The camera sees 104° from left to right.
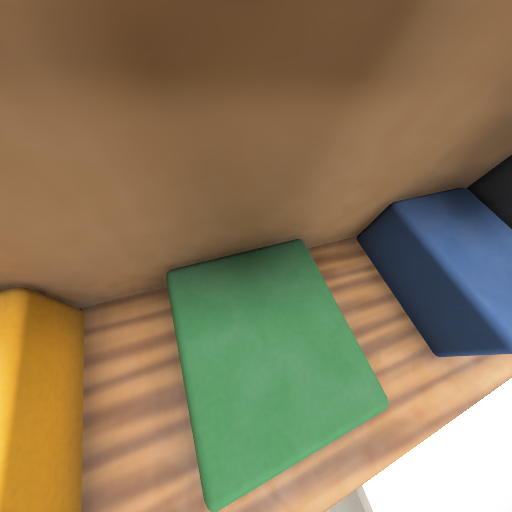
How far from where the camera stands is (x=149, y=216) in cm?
13.4

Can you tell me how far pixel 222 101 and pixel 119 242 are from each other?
0.383ft

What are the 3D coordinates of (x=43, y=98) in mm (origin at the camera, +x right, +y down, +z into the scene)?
(-75, -56, 71)

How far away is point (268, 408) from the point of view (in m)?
0.15

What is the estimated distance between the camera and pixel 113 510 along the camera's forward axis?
147 millimetres

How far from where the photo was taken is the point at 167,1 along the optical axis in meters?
0.06

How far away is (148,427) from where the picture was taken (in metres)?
0.17

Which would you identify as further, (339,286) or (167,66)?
(339,286)

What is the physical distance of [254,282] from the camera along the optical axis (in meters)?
0.20

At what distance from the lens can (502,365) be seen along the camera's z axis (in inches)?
9.59

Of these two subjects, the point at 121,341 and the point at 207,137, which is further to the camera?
the point at 121,341

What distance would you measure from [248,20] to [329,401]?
9.08 inches

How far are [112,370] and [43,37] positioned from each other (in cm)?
22.5

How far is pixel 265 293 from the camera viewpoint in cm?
19.9

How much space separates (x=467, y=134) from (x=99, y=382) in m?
0.40

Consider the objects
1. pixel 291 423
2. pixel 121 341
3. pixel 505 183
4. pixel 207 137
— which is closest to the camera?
pixel 207 137

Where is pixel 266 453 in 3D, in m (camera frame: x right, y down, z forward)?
(0.007, 0.140, 0.142)

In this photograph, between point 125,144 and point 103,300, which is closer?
point 125,144

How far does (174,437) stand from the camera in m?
0.17

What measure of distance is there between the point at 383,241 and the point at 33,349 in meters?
0.36

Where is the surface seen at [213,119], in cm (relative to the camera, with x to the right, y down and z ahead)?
(-2.0, -6.6, 9.6)

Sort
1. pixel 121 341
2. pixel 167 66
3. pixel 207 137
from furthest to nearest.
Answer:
pixel 121 341, pixel 207 137, pixel 167 66

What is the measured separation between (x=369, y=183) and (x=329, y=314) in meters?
0.13
